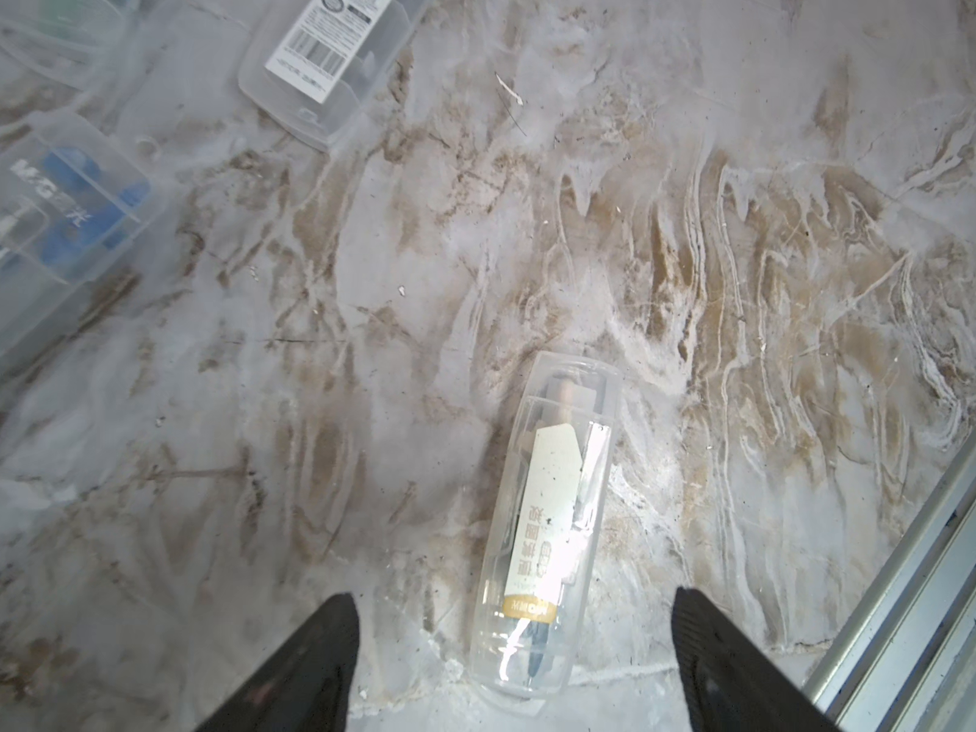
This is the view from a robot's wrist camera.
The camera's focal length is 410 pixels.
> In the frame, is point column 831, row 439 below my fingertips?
No.
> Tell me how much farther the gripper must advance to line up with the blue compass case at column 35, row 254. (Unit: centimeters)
8.6 centimetres.
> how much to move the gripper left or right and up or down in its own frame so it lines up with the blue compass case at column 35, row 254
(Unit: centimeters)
16.9 centimetres left, 6.0 centimetres up.
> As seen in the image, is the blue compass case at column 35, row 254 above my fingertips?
Yes.
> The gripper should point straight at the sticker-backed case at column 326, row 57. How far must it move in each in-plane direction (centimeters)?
7.7 centimetres left, 12.2 centimetres up.
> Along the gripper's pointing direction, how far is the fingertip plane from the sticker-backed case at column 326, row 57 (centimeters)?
14.1 centimetres.
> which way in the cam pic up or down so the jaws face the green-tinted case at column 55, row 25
Up.
